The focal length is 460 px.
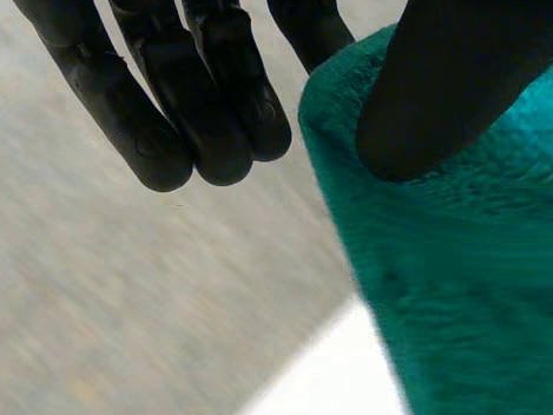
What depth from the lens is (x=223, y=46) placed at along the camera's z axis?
0.435 feet

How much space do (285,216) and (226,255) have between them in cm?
8.5

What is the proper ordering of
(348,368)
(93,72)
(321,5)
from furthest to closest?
(348,368) → (321,5) → (93,72)

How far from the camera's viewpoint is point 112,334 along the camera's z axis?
1.648ft

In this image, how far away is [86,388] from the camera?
1.623 feet

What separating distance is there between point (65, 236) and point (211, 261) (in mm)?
159

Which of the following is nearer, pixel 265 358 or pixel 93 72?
pixel 93 72

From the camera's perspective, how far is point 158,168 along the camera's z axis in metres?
0.119

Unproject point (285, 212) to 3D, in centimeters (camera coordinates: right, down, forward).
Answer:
(1.1, 0.6, 56.5)

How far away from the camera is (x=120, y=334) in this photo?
0.505 m

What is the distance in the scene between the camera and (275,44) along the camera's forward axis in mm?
558

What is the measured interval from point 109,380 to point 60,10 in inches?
18.69

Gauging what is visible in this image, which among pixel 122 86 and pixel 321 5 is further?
pixel 321 5

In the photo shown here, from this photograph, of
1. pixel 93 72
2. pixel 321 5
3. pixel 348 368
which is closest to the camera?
pixel 93 72

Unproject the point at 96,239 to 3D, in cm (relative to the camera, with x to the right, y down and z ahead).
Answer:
(-19.3, 3.5, 49.6)

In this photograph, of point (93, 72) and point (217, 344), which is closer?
point (93, 72)

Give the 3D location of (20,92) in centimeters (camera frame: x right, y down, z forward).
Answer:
(-26.4, -11.9, 47.0)

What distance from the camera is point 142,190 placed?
510 mm

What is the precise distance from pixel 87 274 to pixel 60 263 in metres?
0.029

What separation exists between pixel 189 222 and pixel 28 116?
7.89 inches

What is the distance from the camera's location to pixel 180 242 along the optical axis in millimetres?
525

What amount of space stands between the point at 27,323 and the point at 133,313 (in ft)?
0.344

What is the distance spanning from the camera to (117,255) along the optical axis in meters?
0.503
